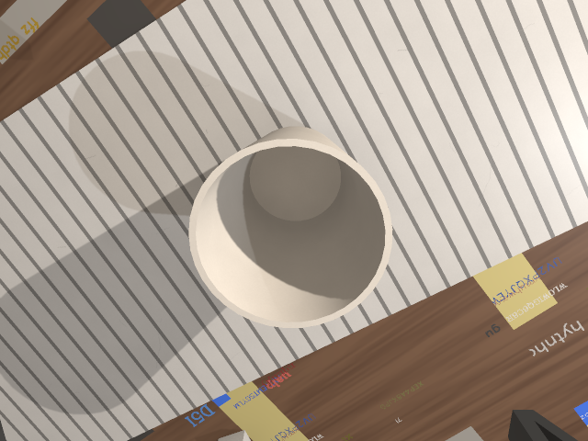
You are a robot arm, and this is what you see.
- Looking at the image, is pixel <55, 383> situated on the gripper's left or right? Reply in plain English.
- Left, as far as I can tell.
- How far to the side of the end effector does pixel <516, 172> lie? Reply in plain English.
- 13.8 cm right, approximately.
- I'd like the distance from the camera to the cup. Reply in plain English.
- It's roughly 31.4 cm from the lens.
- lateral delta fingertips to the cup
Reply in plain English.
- Around 0.5 cm right.
